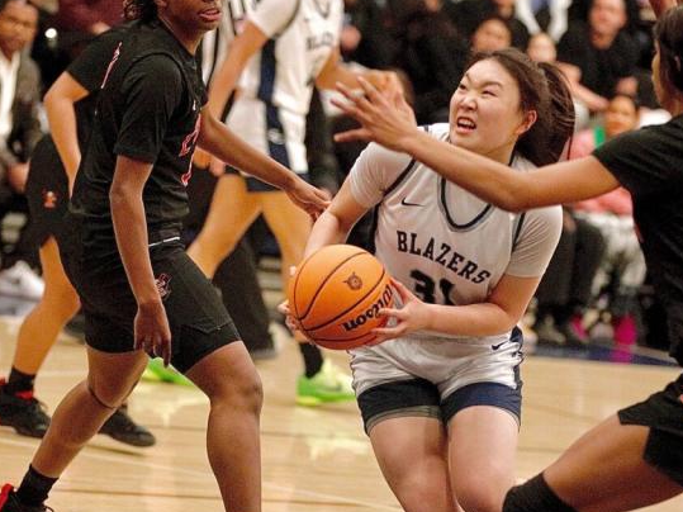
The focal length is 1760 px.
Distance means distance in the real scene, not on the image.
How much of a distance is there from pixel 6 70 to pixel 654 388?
5.15 m

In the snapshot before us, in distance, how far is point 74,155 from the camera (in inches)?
278

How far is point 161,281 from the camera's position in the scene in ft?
17.3

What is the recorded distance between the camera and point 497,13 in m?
15.3

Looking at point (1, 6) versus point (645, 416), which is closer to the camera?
point (645, 416)

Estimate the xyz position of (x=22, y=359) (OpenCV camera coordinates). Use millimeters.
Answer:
(-1379, 446, 7603)

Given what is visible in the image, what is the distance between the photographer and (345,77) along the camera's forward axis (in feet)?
30.8

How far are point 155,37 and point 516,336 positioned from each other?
1381 mm

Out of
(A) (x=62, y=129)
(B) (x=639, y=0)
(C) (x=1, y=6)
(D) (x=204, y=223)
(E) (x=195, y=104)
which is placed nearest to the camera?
(E) (x=195, y=104)

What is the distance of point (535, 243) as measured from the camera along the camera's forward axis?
4.97 meters

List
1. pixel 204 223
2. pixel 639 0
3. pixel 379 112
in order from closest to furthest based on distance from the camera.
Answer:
pixel 379 112, pixel 204 223, pixel 639 0

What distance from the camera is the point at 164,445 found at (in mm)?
8016

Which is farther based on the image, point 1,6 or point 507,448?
point 1,6

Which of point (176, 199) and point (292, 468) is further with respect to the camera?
point (292, 468)

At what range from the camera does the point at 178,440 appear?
819cm

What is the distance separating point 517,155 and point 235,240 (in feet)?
14.7

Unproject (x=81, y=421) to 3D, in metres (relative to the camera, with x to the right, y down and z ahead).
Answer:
(-0.83, 0.53, 5.60)

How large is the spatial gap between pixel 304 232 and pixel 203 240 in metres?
0.54

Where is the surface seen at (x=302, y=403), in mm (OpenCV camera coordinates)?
(-214, 804, 9590)

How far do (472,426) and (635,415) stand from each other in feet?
2.43

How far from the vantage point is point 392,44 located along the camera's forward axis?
14342mm

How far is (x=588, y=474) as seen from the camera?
4.05 meters

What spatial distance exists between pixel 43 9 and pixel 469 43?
3490 millimetres
